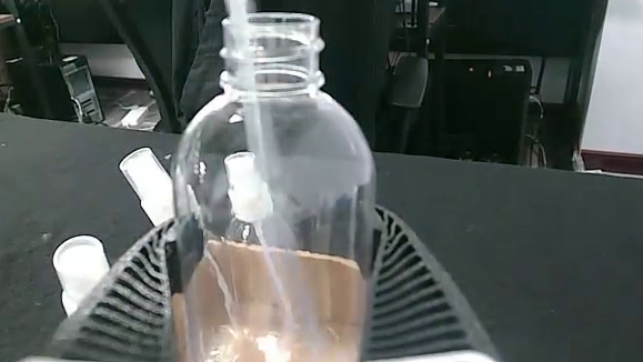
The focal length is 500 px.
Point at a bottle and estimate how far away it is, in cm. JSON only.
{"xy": [274, 168], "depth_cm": 10.6}
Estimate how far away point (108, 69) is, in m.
2.04
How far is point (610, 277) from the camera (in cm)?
33.4
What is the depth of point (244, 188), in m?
0.11
